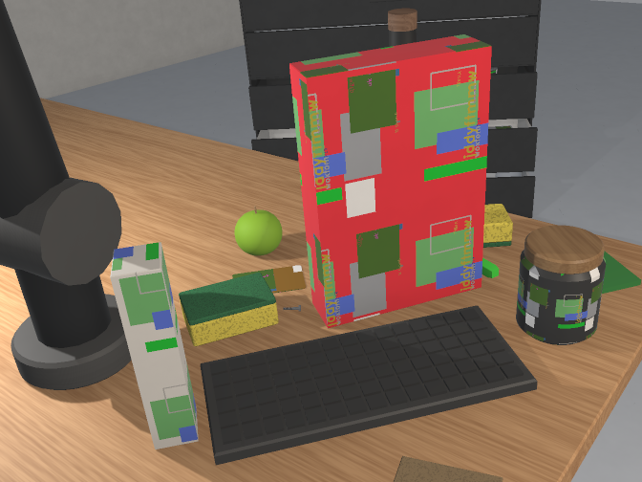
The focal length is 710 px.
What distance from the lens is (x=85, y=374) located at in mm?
709

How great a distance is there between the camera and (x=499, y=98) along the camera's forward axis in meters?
2.12

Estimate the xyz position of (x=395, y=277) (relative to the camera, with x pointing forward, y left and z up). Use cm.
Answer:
(77.3, -8.1, -4.0)

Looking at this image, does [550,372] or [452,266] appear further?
[452,266]

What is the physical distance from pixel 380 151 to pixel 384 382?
8.70 inches

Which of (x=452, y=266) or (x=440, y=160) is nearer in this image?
(x=440, y=160)

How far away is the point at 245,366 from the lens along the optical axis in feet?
2.30

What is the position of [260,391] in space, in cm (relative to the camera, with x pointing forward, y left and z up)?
(66.8, 5.7, -14.1)

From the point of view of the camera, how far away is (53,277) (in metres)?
0.65

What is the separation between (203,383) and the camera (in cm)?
69.1

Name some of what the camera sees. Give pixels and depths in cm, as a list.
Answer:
- jar (560, 284): 67.9 cm
- sponge (228, 308): 76.1 cm
- keyboard (357, 382): 67.4 cm
- box (393, 173): 71.2 cm

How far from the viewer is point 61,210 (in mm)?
641

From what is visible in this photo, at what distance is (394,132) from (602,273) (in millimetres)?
242

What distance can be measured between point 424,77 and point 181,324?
0.38 meters

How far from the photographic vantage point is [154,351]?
0.59m

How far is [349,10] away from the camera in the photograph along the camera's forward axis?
82.13 inches

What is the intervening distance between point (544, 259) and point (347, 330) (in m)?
0.22

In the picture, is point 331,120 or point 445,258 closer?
point 331,120
